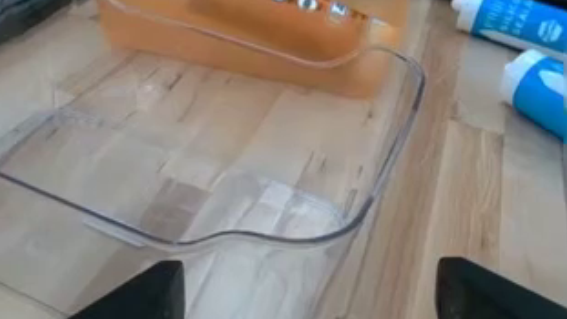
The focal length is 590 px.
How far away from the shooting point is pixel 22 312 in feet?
0.922

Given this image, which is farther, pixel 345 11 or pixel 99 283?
pixel 345 11

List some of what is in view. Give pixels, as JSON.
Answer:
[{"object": "clear bin", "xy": [130, 143]}]

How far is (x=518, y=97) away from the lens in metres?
0.503

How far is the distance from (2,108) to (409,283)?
0.990 feet

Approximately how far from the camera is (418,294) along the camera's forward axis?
332 millimetres

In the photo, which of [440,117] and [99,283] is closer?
[99,283]

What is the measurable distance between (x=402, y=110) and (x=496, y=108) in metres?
0.092

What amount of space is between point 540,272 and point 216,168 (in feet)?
0.702

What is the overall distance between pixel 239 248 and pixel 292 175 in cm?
8.2

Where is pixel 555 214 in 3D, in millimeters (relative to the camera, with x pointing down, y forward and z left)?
(38, 413, -187)

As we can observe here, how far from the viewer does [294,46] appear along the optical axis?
48.3cm

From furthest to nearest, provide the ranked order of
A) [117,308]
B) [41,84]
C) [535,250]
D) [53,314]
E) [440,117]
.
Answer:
[440,117], [41,84], [535,250], [53,314], [117,308]

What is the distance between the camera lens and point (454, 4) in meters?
0.664

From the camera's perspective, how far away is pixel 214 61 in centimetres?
50.3

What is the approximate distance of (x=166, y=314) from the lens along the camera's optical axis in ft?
0.298

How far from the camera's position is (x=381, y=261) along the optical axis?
0.350 meters

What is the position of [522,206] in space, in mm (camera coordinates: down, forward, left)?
(33, 413, -165)
